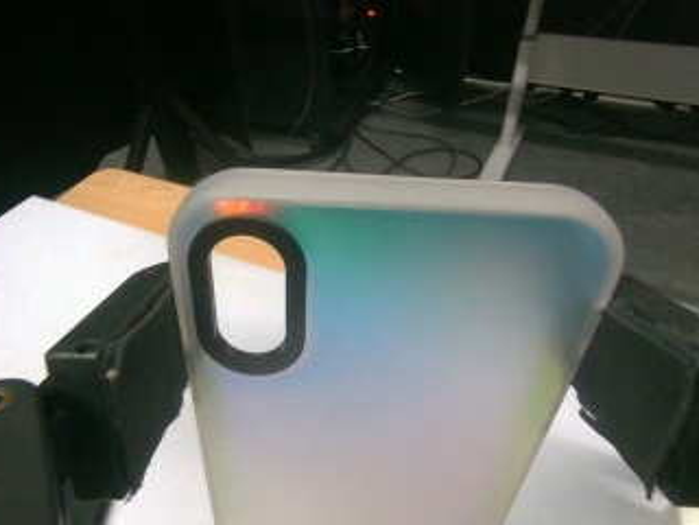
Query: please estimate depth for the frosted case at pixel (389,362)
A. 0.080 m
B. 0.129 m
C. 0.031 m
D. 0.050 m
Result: A
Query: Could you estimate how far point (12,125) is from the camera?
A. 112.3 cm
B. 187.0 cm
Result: A
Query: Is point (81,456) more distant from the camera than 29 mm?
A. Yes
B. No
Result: A
